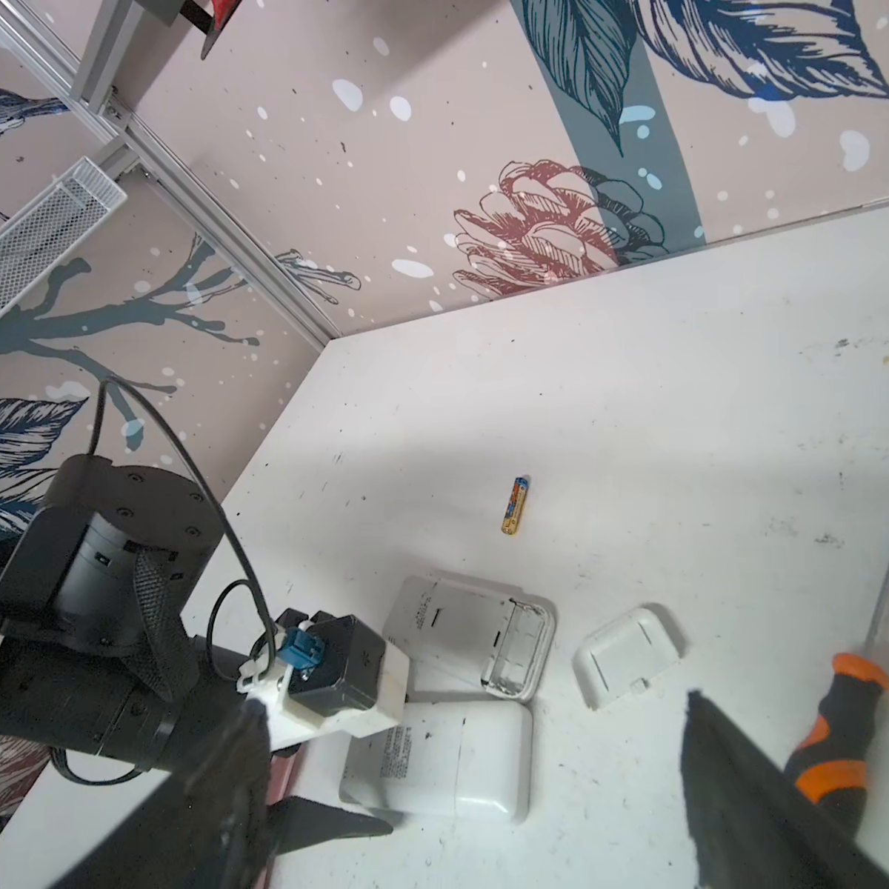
<question>Which object, the orange-and-black screwdriver at (841, 732) or the loose battery cover at (630, 654), has more distance to the camera?</question>
<answer>loose battery cover</answer>
<question>real length of the loose battery cover at (630, 654)? Give it in centimetres. Number only.</question>
<answer>6</answer>
